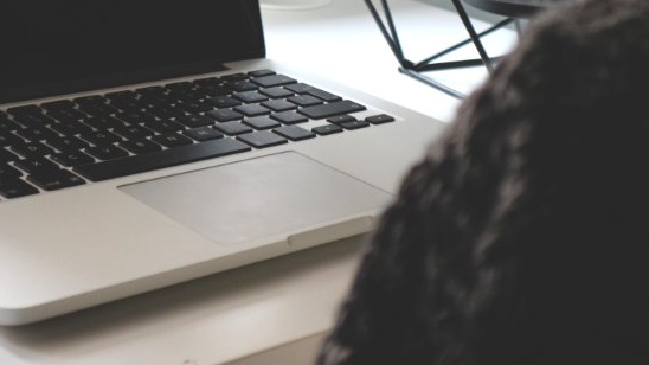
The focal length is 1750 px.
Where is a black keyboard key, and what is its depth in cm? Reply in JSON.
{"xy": [161, 160], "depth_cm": 85.6}
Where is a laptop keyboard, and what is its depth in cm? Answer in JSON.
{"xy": [91, 136], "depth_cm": 87.9}
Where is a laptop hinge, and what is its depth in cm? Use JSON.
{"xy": [27, 95], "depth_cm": 94.0}
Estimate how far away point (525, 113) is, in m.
0.52
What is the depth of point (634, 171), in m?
0.52
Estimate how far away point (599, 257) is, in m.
0.52
